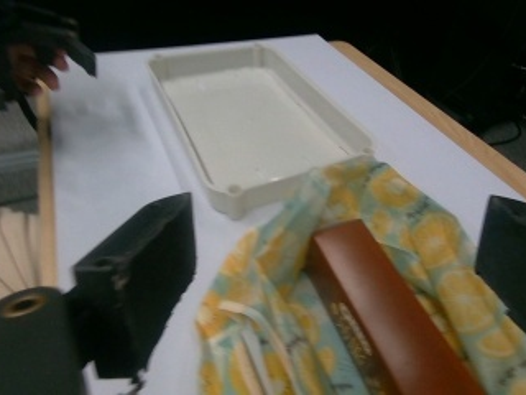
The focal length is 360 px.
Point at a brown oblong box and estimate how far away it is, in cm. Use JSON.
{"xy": [408, 362], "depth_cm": 22.3}
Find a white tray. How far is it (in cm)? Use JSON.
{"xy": [263, 129], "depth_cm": 48.6}
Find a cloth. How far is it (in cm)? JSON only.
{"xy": [296, 353], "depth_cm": 20.2}
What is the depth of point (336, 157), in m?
0.45
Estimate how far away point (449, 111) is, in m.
1.67
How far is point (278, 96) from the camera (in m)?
0.55
